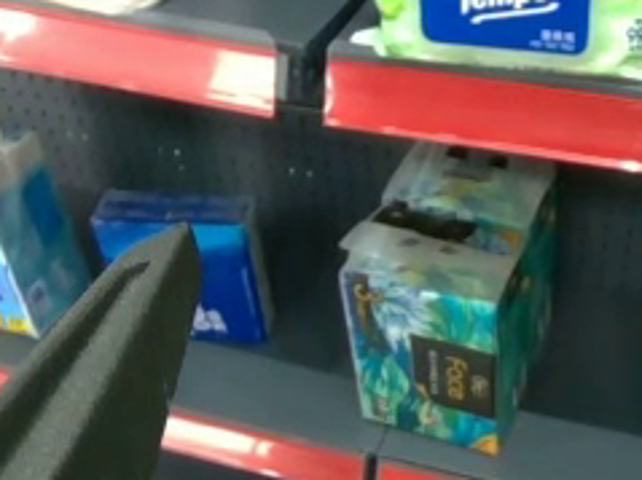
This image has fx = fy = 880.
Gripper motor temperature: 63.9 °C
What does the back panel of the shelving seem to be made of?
It looks like dark metal with small holes punched in it.

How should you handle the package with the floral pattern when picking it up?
Grip its sides gently, without crushing it.

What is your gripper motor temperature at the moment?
63.9 °C

What is the direct line distance between the tissue box @ <449, 301> and the point at <124, 127>? Roughly is fine. Tell me briefly.
508 millimeters

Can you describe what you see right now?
I see dark store shelves with red edge strips holding packaged goods, including a blue pack and a floral teal package, with part of my gripper in front.

